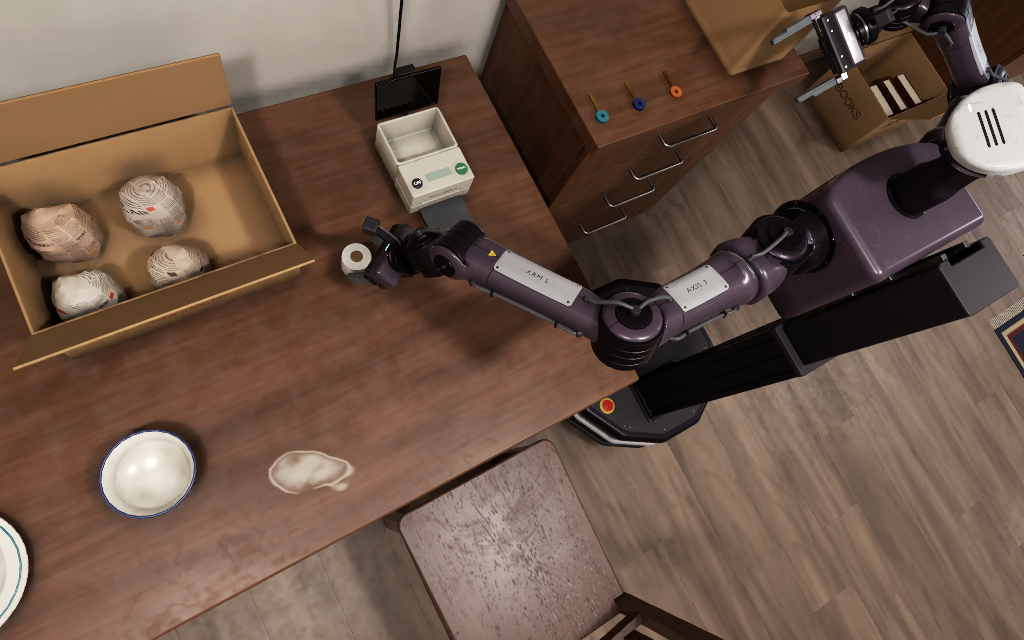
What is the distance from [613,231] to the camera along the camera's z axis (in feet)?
7.61

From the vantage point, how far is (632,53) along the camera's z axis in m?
1.37

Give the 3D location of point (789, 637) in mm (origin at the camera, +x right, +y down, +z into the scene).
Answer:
(922, 1055, 2066)

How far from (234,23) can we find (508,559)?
1234mm

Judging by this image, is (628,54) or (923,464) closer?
(628,54)

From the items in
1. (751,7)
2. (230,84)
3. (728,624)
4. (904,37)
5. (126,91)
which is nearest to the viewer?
(126,91)

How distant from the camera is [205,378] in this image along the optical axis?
1108 millimetres

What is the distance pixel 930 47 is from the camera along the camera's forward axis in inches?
108.73

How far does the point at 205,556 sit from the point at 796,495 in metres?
1.95

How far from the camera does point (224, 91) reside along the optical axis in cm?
104.7

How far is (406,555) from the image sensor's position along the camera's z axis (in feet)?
5.97

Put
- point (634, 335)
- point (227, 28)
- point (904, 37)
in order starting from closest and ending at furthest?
point (634, 335) → point (227, 28) → point (904, 37)

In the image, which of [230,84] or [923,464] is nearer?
[230,84]

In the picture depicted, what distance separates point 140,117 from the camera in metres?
1.01

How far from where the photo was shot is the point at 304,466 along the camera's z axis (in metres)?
1.11

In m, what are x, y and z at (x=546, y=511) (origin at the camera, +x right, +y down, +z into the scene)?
(0.084, 0.464, 1.507)

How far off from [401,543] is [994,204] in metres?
3.07

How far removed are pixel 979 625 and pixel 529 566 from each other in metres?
1.93

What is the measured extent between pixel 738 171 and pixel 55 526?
2475mm

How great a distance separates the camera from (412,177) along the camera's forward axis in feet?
4.08

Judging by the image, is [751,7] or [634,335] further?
[751,7]

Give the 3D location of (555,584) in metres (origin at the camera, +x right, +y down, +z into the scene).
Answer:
(0.103, 0.623, 1.465)

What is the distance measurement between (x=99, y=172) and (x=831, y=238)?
1237mm
